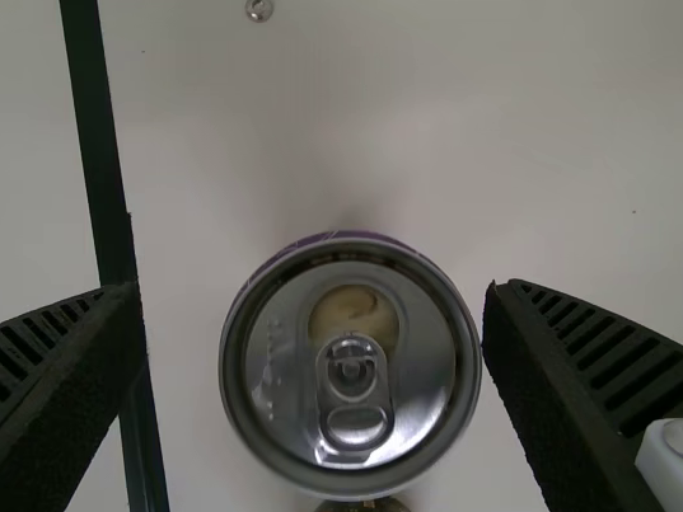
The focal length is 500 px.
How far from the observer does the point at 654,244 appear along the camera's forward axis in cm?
25.7

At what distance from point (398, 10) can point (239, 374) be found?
21.5 centimetres

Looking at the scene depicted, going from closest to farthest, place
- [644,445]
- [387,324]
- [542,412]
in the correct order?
[644,445], [542,412], [387,324]

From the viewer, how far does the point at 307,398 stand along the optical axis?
4.11 inches

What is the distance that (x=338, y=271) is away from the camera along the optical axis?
0.337 feet

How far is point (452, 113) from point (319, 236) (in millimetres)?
175

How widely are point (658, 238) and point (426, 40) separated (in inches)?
6.23

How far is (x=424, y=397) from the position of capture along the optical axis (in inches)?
4.12

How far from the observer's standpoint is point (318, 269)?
10.3cm

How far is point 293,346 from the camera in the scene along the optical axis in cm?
10.4

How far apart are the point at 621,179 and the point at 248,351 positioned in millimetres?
232

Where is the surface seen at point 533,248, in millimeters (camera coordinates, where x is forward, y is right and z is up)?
(256, 99, 4)

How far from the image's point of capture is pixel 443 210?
254mm

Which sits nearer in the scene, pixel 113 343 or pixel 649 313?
pixel 113 343

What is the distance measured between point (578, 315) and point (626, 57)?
8.71 inches

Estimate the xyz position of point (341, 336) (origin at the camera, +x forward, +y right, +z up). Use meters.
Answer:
(0.104, 0.000, -0.017)

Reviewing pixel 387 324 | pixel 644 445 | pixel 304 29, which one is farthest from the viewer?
pixel 304 29

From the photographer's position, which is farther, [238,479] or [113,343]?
[238,479]

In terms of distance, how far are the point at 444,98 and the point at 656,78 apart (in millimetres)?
112

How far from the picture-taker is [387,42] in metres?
0.252

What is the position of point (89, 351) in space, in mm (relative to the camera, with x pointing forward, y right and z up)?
(90, -45, -17)

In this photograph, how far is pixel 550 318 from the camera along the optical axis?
9.7cm

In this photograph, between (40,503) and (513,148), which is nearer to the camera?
(40,503)
